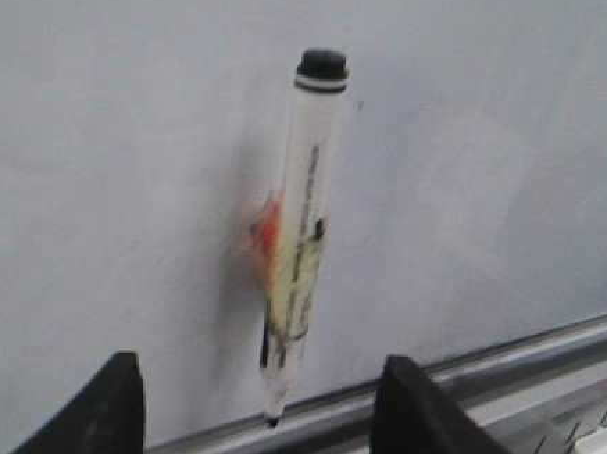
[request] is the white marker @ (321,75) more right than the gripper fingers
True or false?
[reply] True.
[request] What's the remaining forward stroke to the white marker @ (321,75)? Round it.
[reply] Approx. 9 cm.
